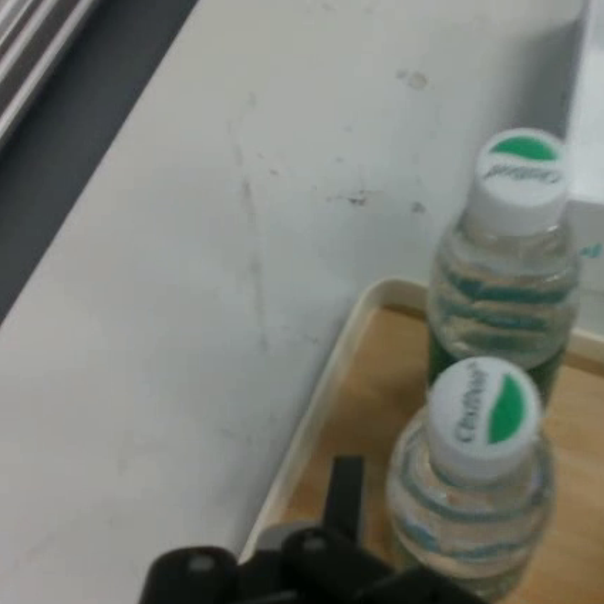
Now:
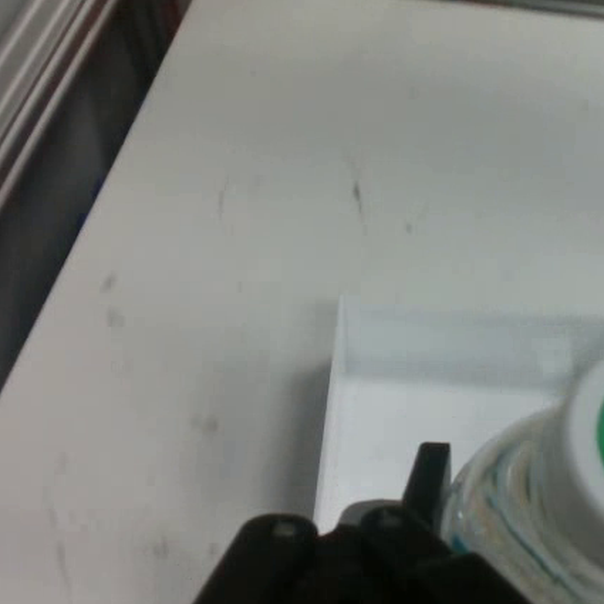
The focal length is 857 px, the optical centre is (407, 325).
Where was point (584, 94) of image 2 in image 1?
out of view
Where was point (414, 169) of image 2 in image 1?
out of view
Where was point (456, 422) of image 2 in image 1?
out of view
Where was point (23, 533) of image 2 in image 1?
[192, 156]
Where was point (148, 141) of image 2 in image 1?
out of view
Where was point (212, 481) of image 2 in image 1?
[404, 129]
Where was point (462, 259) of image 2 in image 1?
out of view
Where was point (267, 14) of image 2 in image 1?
out of view
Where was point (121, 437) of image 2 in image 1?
[303, 74]
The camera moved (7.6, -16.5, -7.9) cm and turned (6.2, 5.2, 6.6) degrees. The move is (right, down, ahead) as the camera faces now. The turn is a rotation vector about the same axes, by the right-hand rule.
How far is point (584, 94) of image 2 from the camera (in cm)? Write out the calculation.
Match in image 1: out of view, so can't triangulate
Estimated depth ≈ 80.1 cm
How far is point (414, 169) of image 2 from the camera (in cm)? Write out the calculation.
Match in image 1: out of view, so can't triangulate
Estimated depth ≈ 75.0 cm
